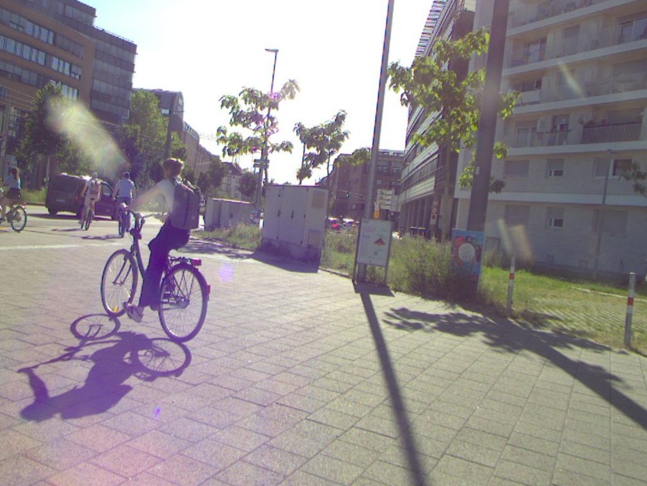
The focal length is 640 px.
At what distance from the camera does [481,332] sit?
28.8ft

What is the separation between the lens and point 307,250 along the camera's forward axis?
54.5ft

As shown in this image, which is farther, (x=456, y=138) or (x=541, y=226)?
(x=541, y=226)

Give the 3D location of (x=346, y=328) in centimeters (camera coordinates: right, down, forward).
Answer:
(25, 99, 786)

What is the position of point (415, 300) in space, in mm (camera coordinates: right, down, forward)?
(1528, 938, 11373)

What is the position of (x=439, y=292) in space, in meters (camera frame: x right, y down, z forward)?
(2.08, 0.87, 12.24)

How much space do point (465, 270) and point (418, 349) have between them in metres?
5.43

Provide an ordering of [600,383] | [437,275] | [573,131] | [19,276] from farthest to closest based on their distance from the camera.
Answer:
[573,131] > [437,275] > [19,276] > [600,383]

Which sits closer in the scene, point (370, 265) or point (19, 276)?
point (19, 276)

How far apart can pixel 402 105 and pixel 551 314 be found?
5.91 meters

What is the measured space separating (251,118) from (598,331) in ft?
48.2

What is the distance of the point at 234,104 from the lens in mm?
23530

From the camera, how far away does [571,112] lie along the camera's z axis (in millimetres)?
42818

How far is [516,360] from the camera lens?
23.8 ft

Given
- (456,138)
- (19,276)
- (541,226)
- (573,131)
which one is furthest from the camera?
(541,226)

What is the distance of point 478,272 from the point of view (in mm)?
12298

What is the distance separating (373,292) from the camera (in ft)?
39.0

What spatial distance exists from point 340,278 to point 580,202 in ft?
105

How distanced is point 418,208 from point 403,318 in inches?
2443

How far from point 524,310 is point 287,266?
5.63 meters

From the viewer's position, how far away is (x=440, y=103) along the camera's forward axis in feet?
49.2

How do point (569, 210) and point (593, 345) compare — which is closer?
point (593, 345)

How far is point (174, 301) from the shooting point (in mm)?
6067
